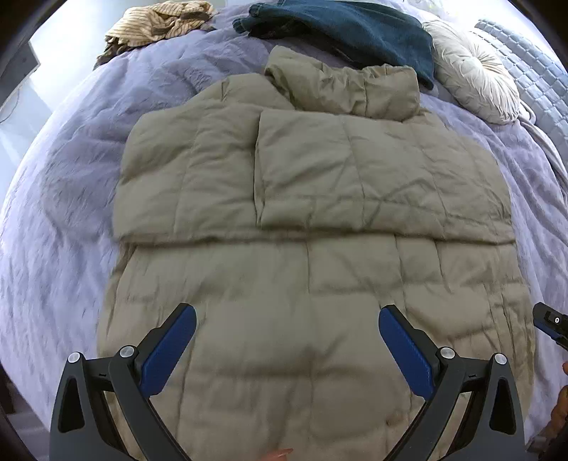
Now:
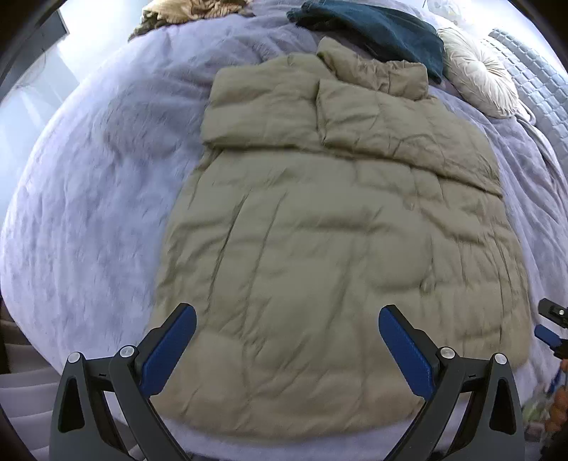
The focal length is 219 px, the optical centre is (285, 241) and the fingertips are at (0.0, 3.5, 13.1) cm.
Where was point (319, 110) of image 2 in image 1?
[257, 167]
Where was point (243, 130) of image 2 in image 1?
[150, 221]
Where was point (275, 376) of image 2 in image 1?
out of view
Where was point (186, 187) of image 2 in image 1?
[106, 298]
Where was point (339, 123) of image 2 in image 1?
[283, 187]
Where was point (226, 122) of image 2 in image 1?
[132, 209]
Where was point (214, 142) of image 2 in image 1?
[124, 239]
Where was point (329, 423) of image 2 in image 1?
out of view
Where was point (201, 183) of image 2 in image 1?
[118, 293]
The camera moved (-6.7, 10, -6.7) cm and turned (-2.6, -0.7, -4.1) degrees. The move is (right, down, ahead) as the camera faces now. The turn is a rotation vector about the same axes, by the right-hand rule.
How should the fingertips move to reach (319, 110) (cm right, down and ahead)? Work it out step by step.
Match in image 1: (257, 167)
Lens distortion: too large to triangulate
Estimated depth ≈ 26.3 cm
Right of the camera ≈ 4.8 cm
Down from the camera ≈ -18.2 cm
Offset = (right, down, depth) - fingertips = (4.8, -18.2, 26.3) - (0.0, 3.5, 13.1) = (4.8, -21.7, 13.2) cm
If I closed now, would that point be between the fingertips? no
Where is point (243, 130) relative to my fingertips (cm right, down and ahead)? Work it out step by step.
Match in image 1: (150, 221)
Lens distortion: too large to triangulate
Estimated depth ≈ 23.9 cm
Right of the camera ≈ -5.1 cm
Down from the camera ≈ -13.6 cm
Offset = (right, down, depth) - fingertips = (-5.1, -13.6, 23.9) - (0.0, 3.5, 13.1) = (-5.1, -17.1, 10.8) cm
If I closed now, would that point be between the fingertips? no
